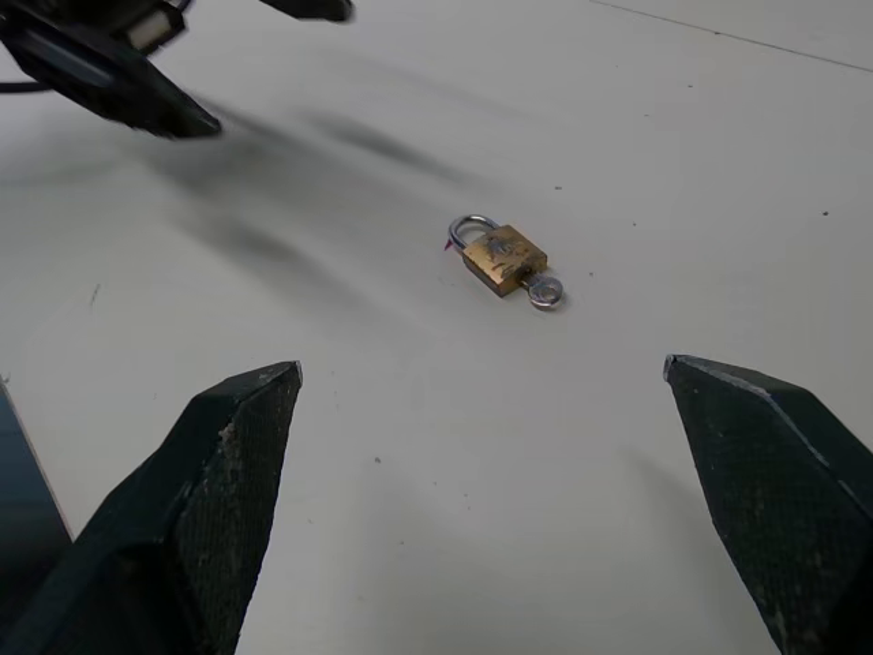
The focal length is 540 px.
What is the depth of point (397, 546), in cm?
12.0
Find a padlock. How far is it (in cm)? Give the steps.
Position in the image: (501, 258)
Opposite edges: (487, 285), (524, 238)
Size in the image = sqrt((524 - 487)^2 + (285 - 238)^2) = 60 px
True size ≈ 2.2 cm
Distance from the camera = focal length * true size / size in the image = 540 * 2.2 / 60 = 19.8 cm
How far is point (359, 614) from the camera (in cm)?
10.0
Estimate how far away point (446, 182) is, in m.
0.228
